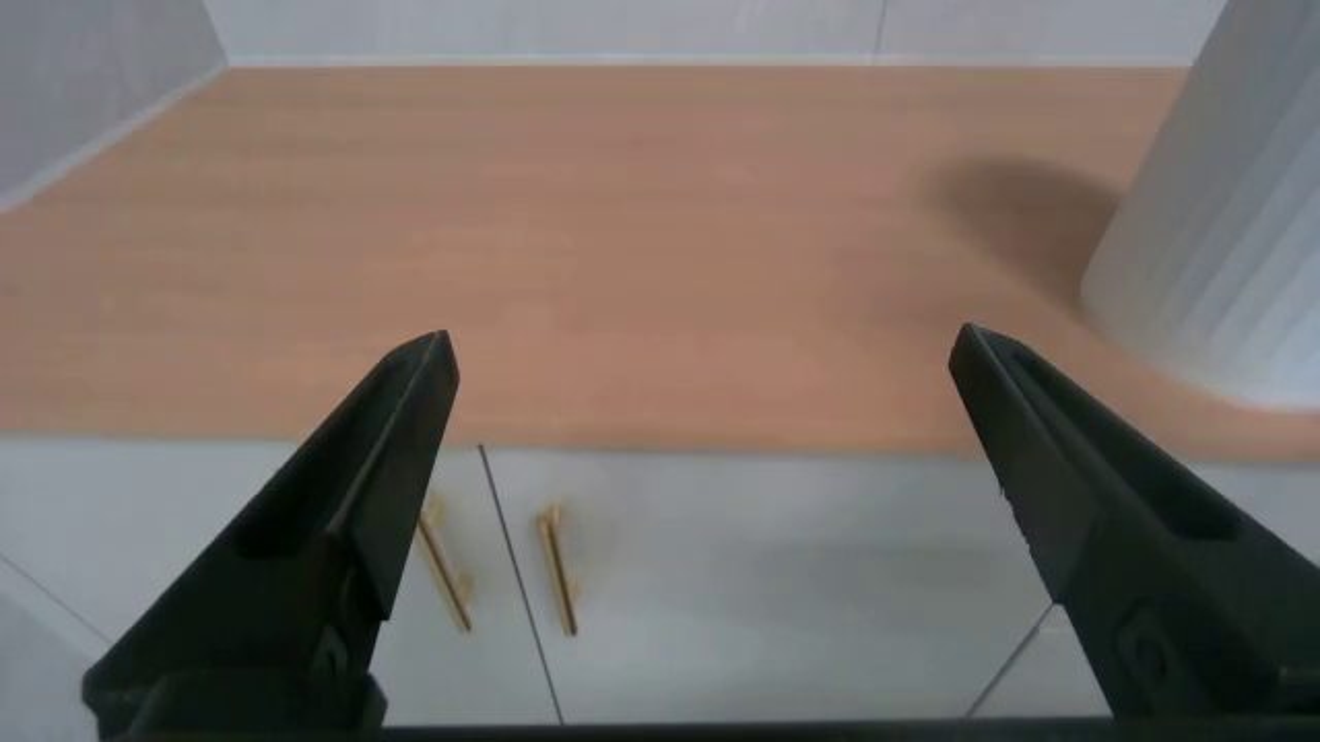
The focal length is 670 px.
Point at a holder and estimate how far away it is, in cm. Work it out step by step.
Pixel: (1217, 227)
Opposite edges: (1200, 50), (1200, 386)
Apparent size = 386 - 50 = 336 px
True size ≈ 16.7 cm
Distance = focal length * true size / apparent size = 670 * 16.7 / 336 = 33.3 cm
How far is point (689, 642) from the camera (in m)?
0.57
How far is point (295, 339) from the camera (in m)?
0.42
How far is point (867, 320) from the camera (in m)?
0.42
